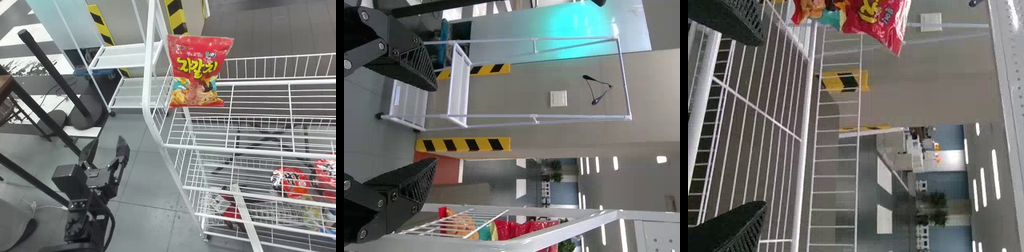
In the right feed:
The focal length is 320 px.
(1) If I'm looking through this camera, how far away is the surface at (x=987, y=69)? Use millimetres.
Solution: 1579
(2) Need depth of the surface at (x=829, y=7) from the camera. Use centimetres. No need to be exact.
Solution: 55
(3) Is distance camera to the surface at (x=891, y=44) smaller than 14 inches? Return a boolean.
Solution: False
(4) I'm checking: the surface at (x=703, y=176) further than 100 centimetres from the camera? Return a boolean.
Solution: False
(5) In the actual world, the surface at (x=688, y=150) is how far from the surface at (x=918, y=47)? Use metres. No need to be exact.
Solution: 1.57
